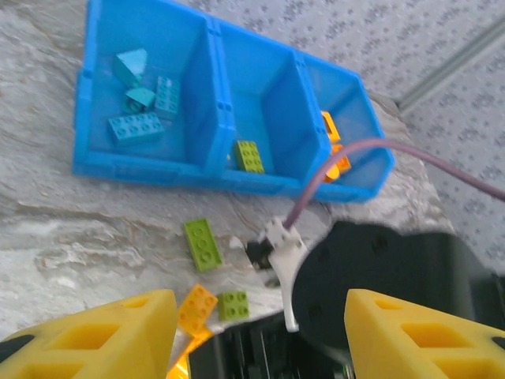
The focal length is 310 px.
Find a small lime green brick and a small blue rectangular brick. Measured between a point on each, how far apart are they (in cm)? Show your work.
Small lime green brick: pixel (232, 303), depth: about 36.3 cm
Small blue rectangular brick: pixel (134, 129), depth: about 39.8 cm
Difference in the image plane: about 24.7 cm
Depth difference = 39.8 - 36.3 = 3.5 cm
Straight-line distance = sqrt(difference in the image plane^2 + depth difference^2) = sqrt(24.7^2 + 3.5^2) = 24.9 cm
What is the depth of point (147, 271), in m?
0.350
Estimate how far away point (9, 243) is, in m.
0.299
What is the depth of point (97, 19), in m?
0.340
